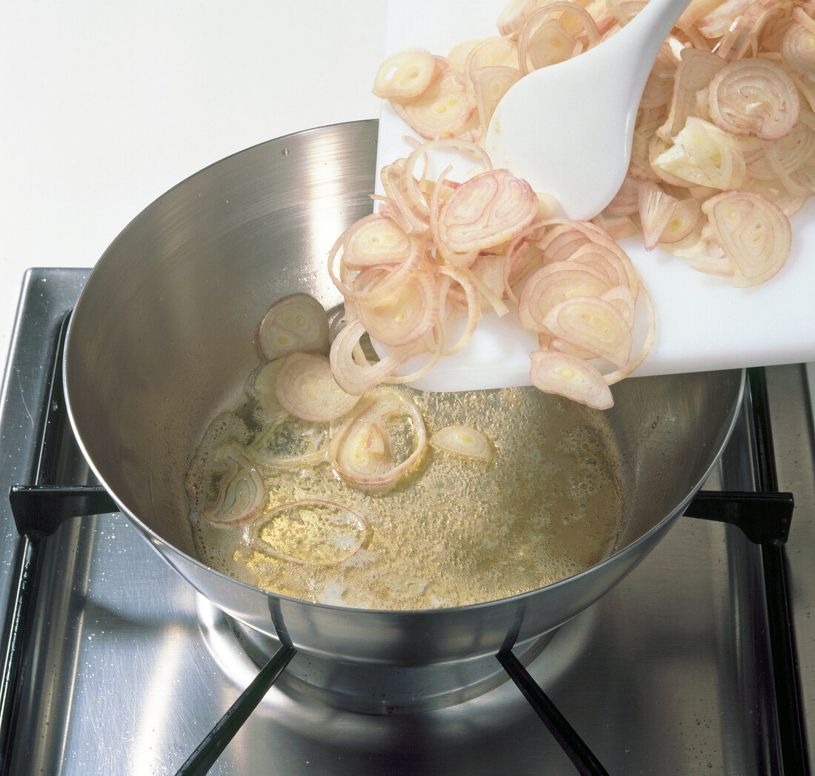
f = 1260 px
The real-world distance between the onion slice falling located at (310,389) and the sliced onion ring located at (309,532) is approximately 6.2 cm.
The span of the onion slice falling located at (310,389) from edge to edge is 3.0 cm.
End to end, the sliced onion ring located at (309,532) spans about 4.0 cm.
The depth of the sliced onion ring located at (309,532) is 43.5 cm.
